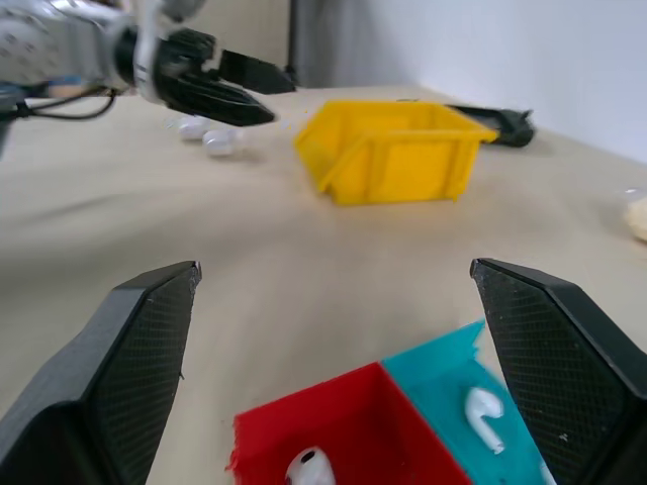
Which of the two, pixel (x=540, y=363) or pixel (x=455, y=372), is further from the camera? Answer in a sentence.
Pixel (x=455, y=372) is deeper.
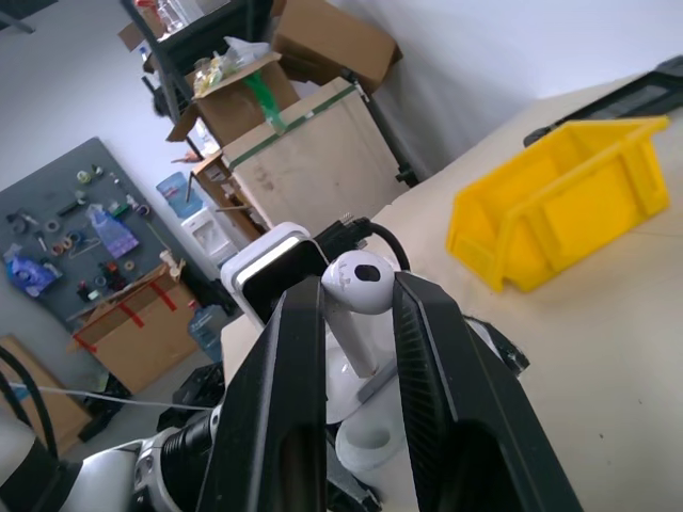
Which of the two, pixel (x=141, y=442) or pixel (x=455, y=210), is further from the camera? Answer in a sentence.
Pixel (x=455, y=210) is deeper.
